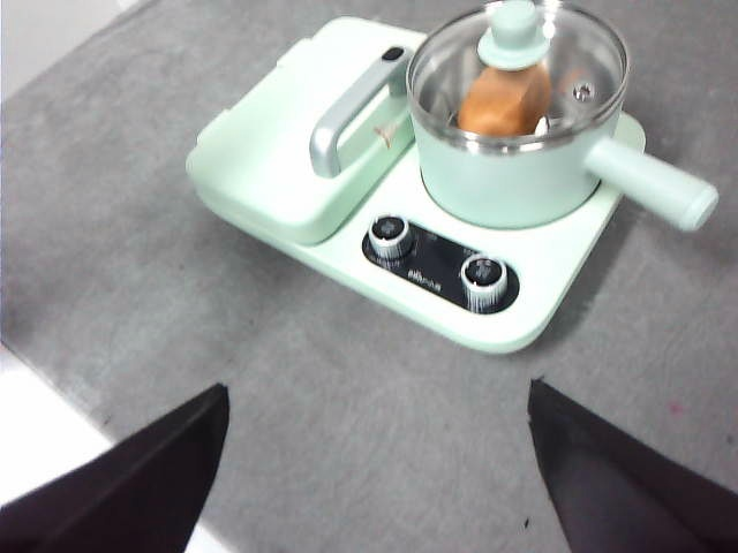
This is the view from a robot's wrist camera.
<question>Identify whichever of the surface at (92, 80) and the surface at (701, 366) lies farther from the camera.
A: the surface at (701, 366) B: the surface at (92, 80)</question>
<answer>B</answer>
<question>Camera-wise, the surface at (13, 475) or the surface at (12, 104), which is closer?
A: the surface at (13, 475) B: the surface at (12, 104)</question>
<answer>A</answer>
<question>quick q: the surface at (299, 39) farther from cam than the surface at (67, 205)?
A: Yes B: No</question>
<answer>A</answer>
